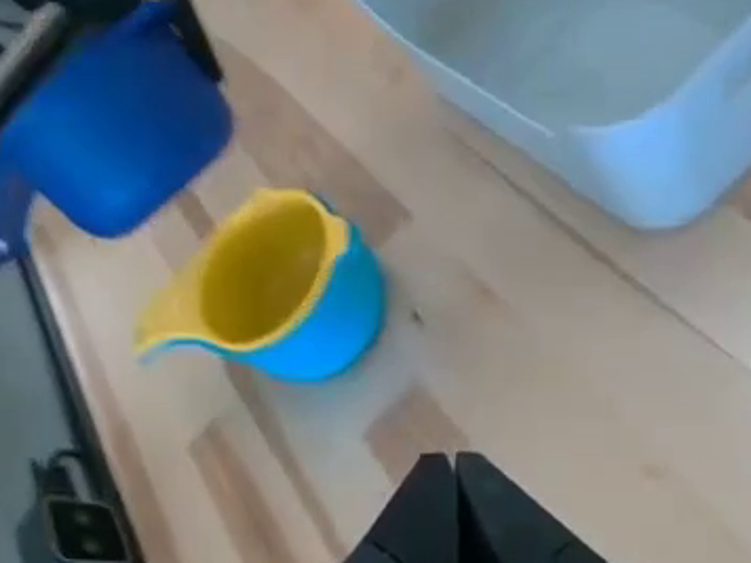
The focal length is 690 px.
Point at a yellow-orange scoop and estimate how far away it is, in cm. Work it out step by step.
Pixel: (260, 270)
Edge pixels: (185, 266), (385, 301)
Span in pixels = sqrt((385 - 185)^2 + (301 - 266)^2) = 203 px
True span ≈ 9.9 cm
Distance from the camera = focal length * true span / span in pixels = 690 * 9.9 / 203 = 33.7 cm
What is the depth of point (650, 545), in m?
0.24
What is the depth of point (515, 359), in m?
0.29
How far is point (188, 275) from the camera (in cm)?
33.6
